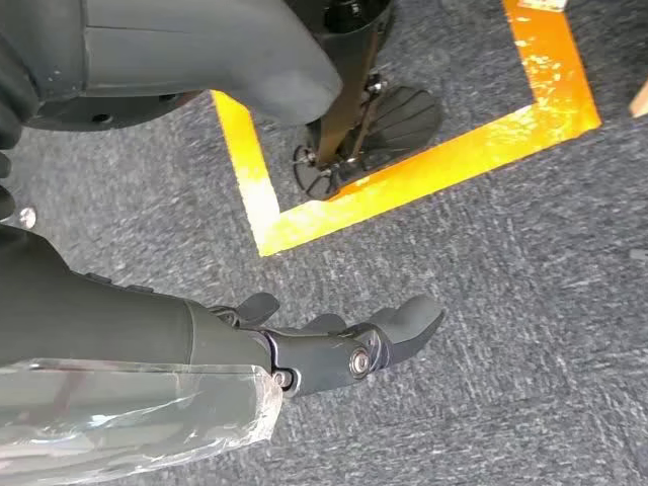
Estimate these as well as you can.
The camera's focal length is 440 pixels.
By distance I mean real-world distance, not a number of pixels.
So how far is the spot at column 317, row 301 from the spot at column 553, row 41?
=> about 0.529 m
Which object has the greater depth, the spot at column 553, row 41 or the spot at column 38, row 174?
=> the spot at column 38, row 174
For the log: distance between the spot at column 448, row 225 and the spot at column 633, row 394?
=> about 0.331 m
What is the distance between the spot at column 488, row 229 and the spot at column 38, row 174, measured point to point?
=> about 1.083 m
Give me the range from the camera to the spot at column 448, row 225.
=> about 0.667 m
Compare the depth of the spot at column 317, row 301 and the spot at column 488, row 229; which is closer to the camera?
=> the spot at column 488, row 229
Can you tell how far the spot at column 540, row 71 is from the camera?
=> about 0.608 m
